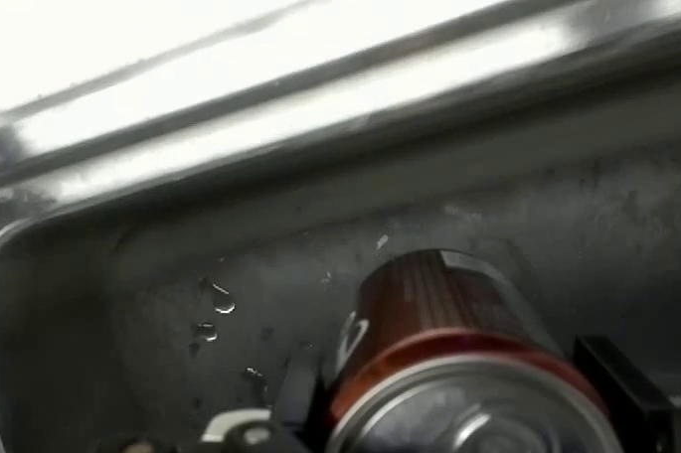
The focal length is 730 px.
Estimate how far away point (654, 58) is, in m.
0.225
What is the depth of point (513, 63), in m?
0.227
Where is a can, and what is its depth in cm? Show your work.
Position in the image: (473, 430)
Endpoints: (331, 397), (594, 390)
Span in the image = sqrt((594 - 331)^2 + (397 - 390)^2) = 263 px
True span: about 4.5 cm
Depth = focal length * true span / span in the image = 730 * 4.5 / 263 = 12.5 cm
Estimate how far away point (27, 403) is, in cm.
31.3
